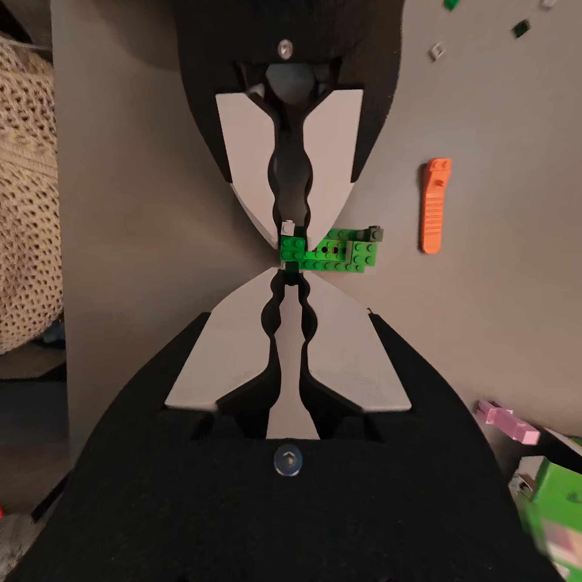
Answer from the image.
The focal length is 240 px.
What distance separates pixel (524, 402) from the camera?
24.8 centimeters
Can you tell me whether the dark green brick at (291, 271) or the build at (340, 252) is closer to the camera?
the dark green brick
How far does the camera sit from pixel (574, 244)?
21.8 centimeters
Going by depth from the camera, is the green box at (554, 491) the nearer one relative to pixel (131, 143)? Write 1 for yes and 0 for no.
0
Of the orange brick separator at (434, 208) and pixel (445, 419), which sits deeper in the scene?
the orange brick separator at (434, 208)
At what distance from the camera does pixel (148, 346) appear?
21.3 centimeters
